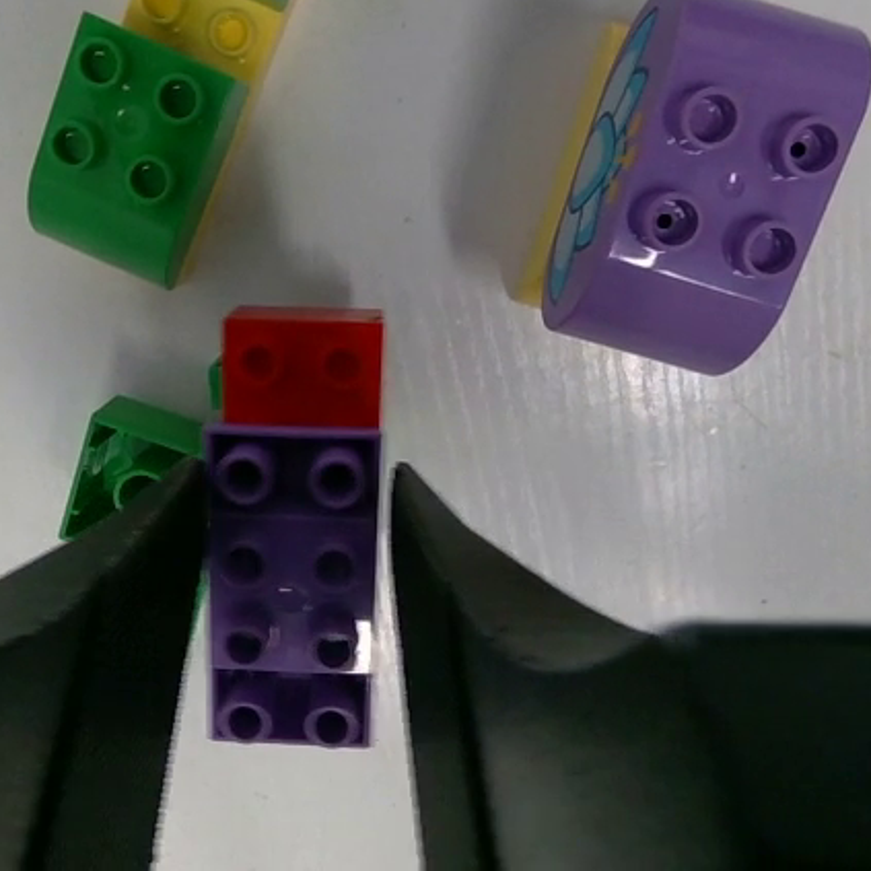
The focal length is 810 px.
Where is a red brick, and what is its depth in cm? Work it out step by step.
Position in the image: (305, 365)
Endpoints: (220, 366), (381, 371)
Size in the image = √((381 − 220)² + (371 − 366)²) = 161 px
Physical size ≈ 3.1 cm
Depth = focal length × physical size / size in the image = 810 × 3.1 / 161 = 15.6 cm
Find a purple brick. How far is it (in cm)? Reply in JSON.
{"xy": [293, 604], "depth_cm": 14.6}
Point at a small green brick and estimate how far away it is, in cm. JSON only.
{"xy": [128, 466], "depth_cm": 18.4}
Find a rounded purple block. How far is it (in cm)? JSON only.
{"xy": [721, 161], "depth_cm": 12.5}
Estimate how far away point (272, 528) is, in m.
0.143
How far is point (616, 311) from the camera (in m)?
0.137
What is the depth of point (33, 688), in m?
0.064
